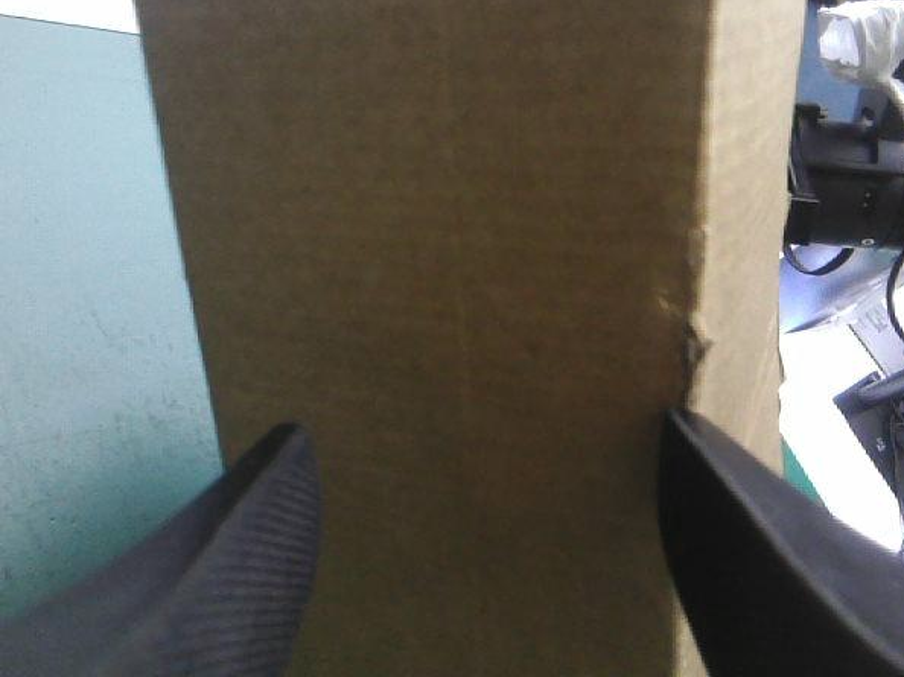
Prompt: What is the full left/right, up/down, forward/back move of the jaws toward the brown cut-board box seen at <478, 178>?
Response: Left: 2 mm; up: 44 mm; forward: 14 mm.

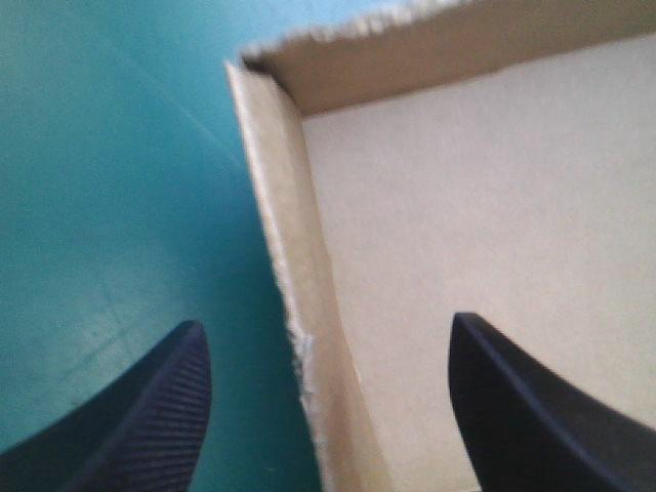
Prompt: What is the full left/right, up/down, forward/back move of the jaws toward the box seen at <452, 154>?
Response: Right: 52 mm; up: 23 mm; forward: 105 mm.

